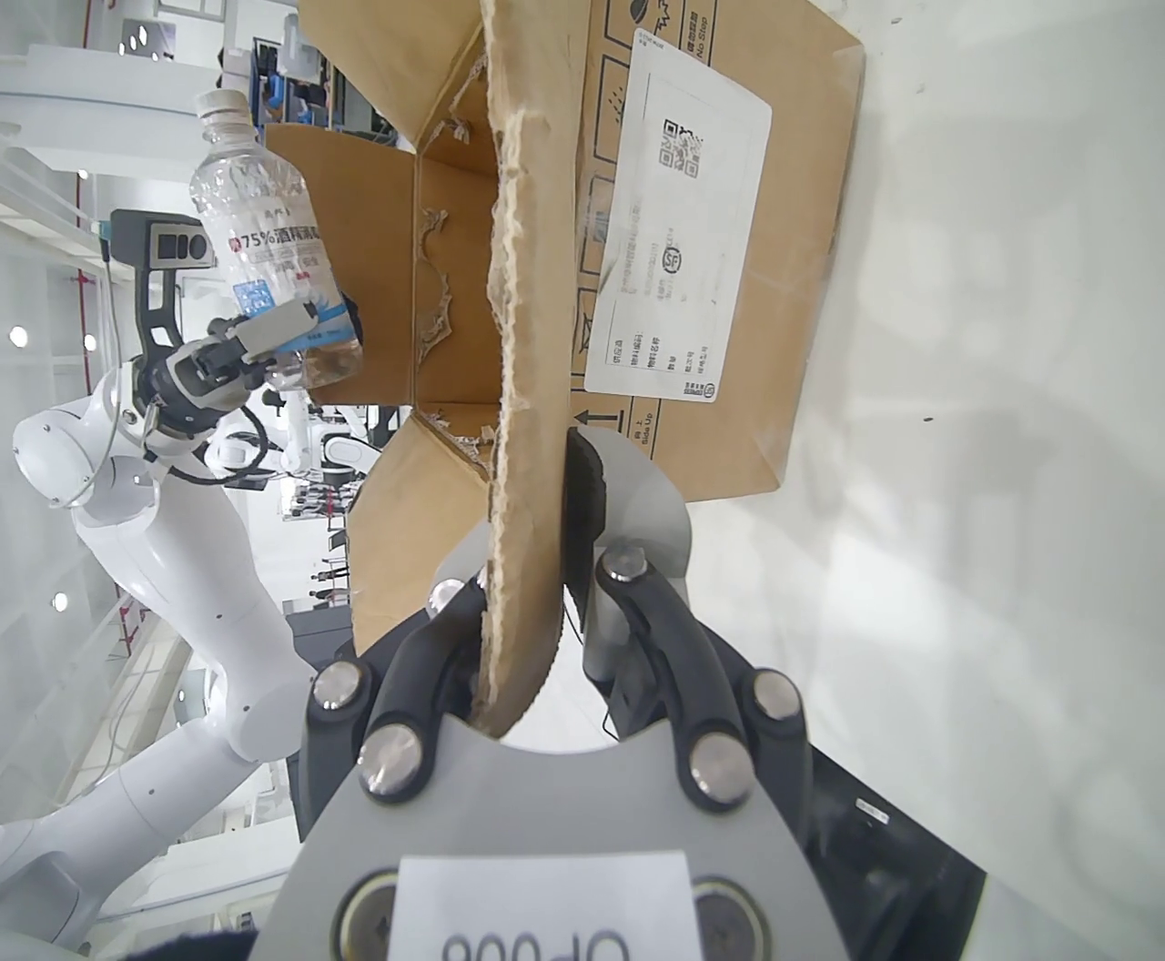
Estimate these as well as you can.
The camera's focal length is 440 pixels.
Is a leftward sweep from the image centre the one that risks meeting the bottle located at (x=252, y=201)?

yes

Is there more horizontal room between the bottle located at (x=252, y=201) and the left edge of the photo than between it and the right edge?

no

